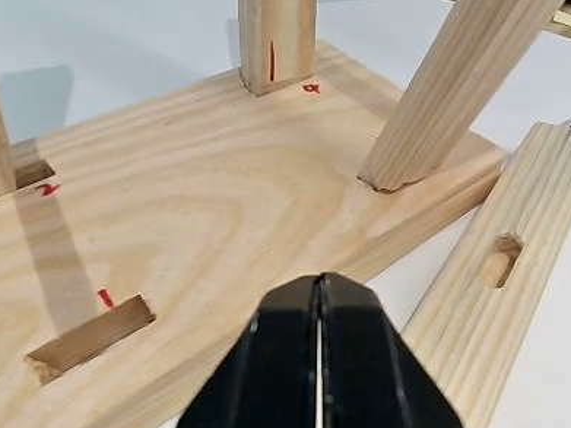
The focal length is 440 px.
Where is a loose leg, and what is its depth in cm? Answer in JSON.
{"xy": [495, 292], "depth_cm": 16.3}
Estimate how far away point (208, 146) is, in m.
0.199
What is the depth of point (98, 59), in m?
0.287
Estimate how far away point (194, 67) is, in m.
0.285
